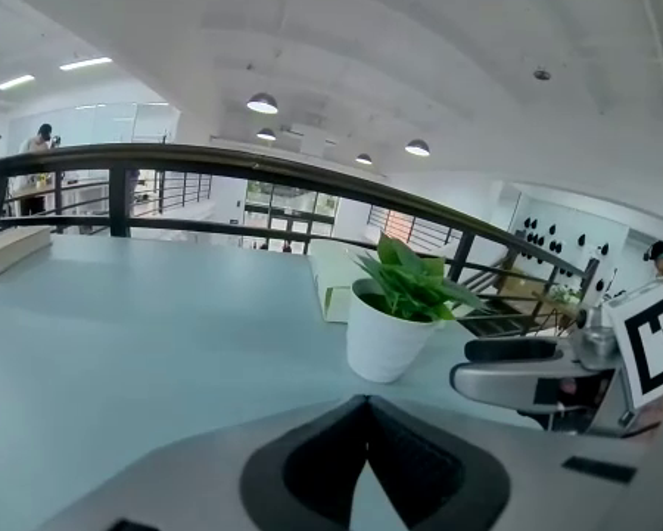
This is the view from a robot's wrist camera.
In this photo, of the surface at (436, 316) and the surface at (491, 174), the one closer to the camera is the surface at (436, 316).
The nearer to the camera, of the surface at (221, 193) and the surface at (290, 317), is the surface at (290, 317).
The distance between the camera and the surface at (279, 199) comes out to 7.02 m.
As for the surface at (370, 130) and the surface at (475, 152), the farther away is the surface at (370, 130).
